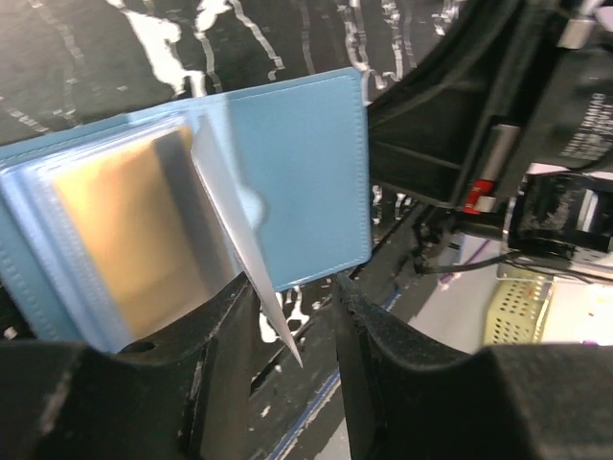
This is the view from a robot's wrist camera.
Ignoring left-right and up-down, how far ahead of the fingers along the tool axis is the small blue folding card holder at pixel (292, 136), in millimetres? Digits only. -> 56
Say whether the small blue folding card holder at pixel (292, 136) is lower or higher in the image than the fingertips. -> higher
